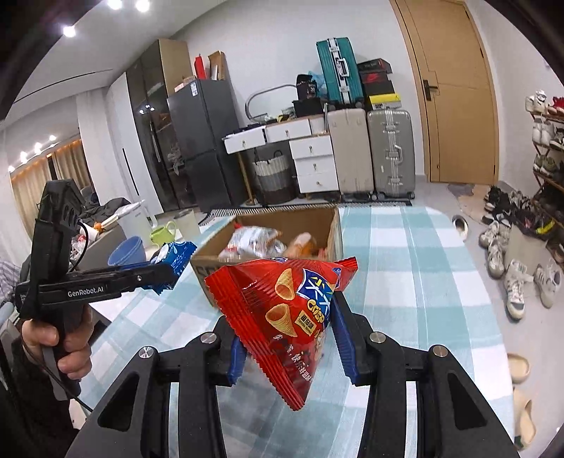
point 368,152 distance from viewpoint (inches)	69.3
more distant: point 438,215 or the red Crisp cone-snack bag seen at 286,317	point 438,215
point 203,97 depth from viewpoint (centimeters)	190.9
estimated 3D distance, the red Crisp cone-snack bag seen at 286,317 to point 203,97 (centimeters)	269.4
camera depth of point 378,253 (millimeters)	446
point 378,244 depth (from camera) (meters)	0.476
